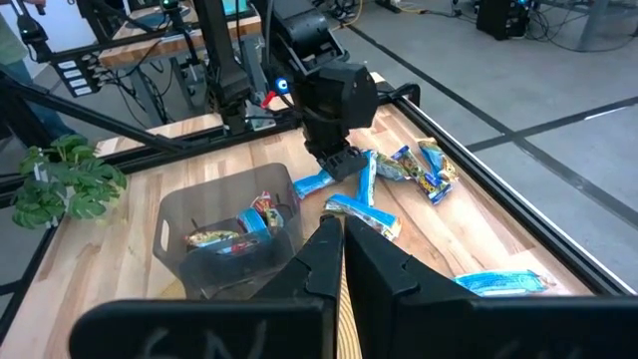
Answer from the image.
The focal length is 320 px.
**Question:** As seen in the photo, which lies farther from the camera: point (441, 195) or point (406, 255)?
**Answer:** point (441, 195)

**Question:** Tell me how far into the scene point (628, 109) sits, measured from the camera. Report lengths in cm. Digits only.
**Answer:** 202.5

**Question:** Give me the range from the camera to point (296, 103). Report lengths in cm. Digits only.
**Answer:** 46.2

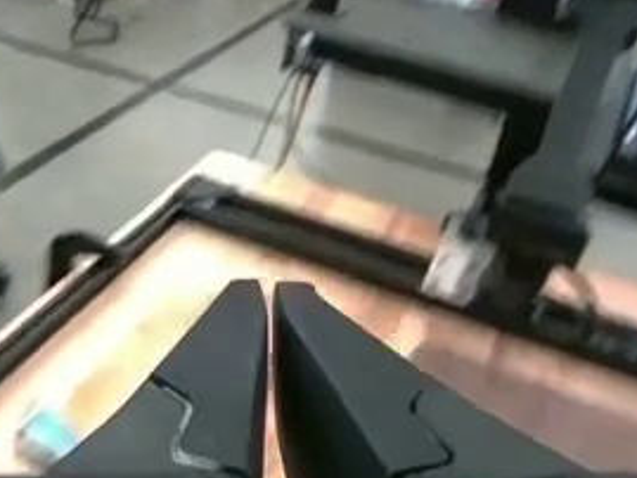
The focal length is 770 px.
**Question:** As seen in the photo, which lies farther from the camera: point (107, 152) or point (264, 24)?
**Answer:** point (264, 24)

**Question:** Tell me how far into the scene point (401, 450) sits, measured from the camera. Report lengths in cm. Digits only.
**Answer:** 6.4

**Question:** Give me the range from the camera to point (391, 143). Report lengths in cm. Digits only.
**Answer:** 322.5

